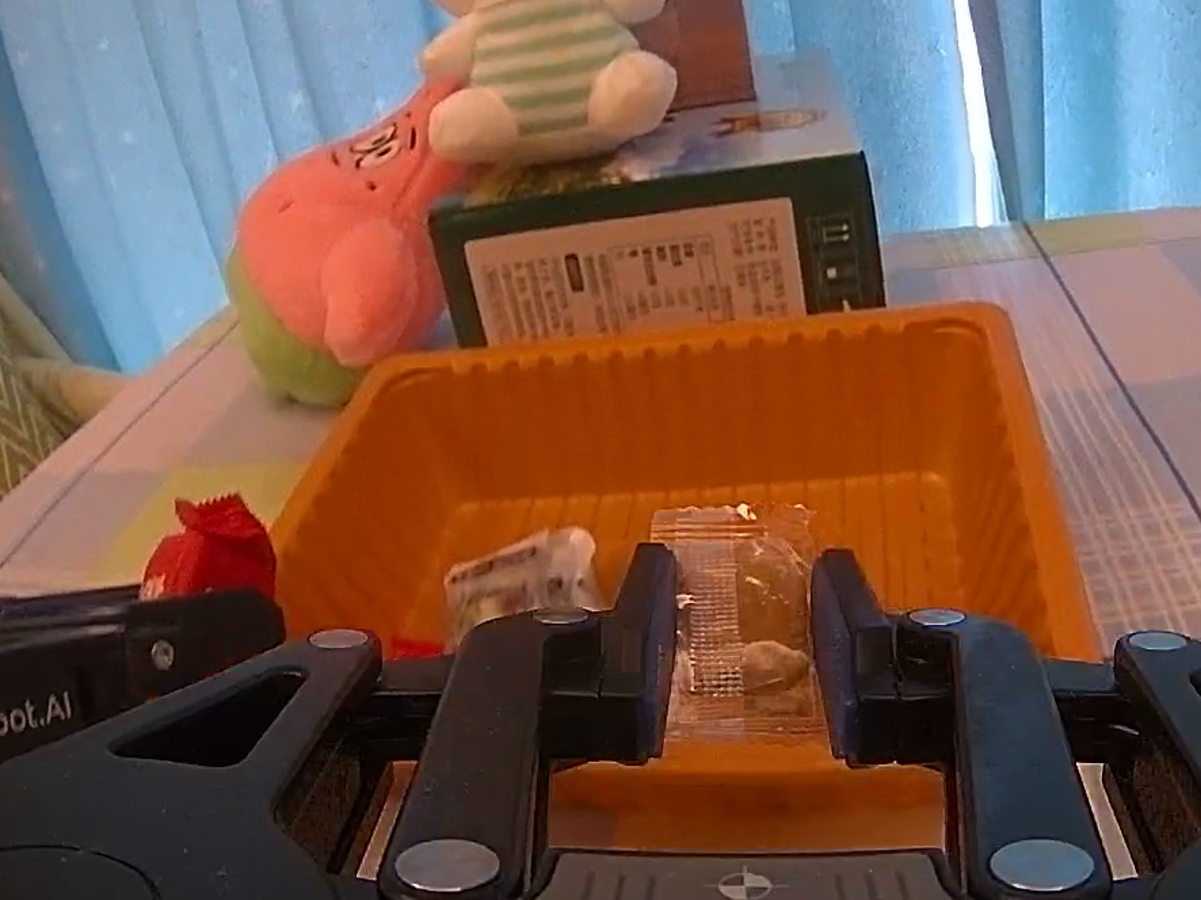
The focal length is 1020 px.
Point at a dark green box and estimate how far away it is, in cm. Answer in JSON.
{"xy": [742, 209], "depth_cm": 44.9}
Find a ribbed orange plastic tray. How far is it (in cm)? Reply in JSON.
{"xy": [892, 423], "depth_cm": 41.1}
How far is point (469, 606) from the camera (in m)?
0.33
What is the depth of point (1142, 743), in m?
0.08
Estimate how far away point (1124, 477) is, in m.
0.41
